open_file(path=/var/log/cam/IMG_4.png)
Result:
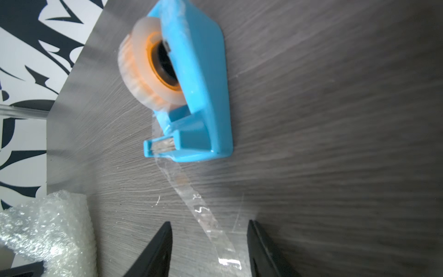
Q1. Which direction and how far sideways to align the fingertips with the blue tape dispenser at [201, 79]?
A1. The left/right displacement of the blue tape dispenser at [201, 79] relative to the tool tip is 9 millimetres left.

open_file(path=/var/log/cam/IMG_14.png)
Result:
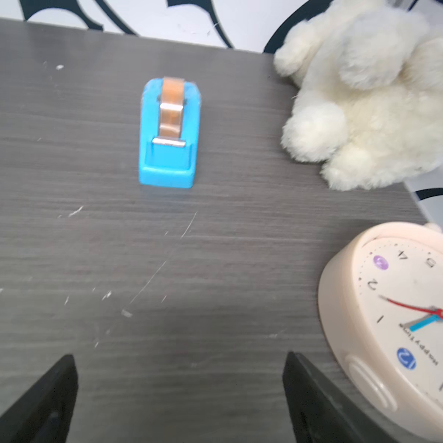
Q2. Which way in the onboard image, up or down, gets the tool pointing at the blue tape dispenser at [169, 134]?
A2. In the camera picture, the vertical way to aim at the blue tape dispenser at [169, 134] is up.

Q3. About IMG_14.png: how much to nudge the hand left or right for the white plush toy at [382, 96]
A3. Taken left-right from the claw, the white plush toy at [382, 96] is located 158 millimetres right.

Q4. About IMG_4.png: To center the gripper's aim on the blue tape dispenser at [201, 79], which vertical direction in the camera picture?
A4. To face the blue tape dispenser at [201, 79] head-on, the arm should shift in its camera frame up.

